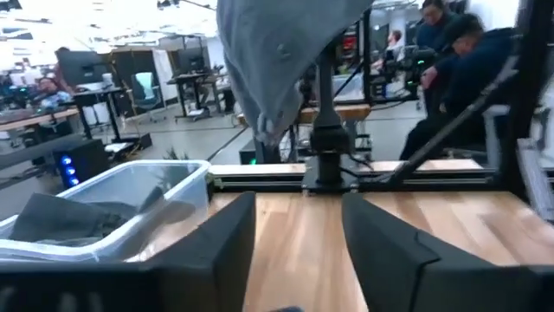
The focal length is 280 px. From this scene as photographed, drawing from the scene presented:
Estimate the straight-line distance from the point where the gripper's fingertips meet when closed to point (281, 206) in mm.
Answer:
561

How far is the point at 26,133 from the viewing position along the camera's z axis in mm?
3125

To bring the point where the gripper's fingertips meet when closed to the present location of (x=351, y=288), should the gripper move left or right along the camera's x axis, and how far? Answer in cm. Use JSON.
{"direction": "right", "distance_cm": 9.5}

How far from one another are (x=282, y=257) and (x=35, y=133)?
3.90 metres

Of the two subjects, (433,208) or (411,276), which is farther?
(433,208)

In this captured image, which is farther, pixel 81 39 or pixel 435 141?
pixel 81 39

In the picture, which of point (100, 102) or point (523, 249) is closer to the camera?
point (523, 249)

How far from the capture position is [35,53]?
403.8 centimetres

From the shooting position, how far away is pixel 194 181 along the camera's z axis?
0.44 metres

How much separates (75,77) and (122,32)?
1.39 m

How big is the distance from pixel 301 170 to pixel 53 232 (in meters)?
0.58

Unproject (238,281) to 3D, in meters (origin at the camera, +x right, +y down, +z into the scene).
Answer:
(-0.011, 0.033, 0.076)

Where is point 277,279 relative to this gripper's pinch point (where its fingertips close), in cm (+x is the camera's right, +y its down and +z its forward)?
(-1.2, 17.1, 33.2)

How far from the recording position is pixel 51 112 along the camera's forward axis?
3.17 m

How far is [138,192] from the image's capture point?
550mm

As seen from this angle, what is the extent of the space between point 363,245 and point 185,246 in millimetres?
54

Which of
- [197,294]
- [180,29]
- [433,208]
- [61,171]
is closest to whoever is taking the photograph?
[197,294]

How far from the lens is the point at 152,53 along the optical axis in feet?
15.97

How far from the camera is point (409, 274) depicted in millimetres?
64

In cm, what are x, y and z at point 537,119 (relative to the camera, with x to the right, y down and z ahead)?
(48.9, -7.5, 52.5)

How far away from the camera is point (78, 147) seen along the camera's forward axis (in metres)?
3.14

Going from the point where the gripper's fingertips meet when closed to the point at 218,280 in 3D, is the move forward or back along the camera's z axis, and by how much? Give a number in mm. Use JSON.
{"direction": "back", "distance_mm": 53}

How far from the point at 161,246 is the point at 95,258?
112 mm

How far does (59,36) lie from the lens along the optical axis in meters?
4.16

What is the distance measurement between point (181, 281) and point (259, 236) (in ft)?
1.77

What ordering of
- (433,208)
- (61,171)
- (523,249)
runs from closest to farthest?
(523,249), (433,208), (61,171)

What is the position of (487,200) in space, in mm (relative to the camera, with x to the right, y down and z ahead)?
(434, 87, 575)
